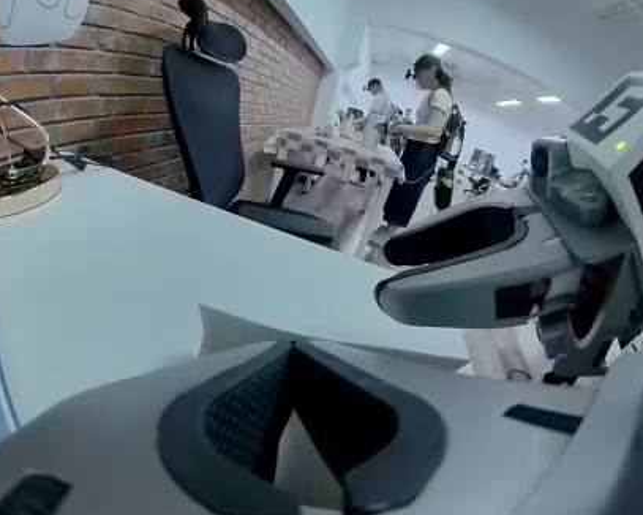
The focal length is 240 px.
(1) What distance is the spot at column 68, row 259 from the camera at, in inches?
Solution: About 6.1 in.
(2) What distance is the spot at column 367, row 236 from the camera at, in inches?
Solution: About 63.8 in.
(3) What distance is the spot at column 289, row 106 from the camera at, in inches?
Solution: About 65.4 in.
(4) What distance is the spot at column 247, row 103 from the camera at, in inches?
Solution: About 42.1 in.
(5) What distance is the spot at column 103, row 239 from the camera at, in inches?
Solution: About 7.6 in.
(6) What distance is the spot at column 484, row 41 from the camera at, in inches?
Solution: About 68.3 in.
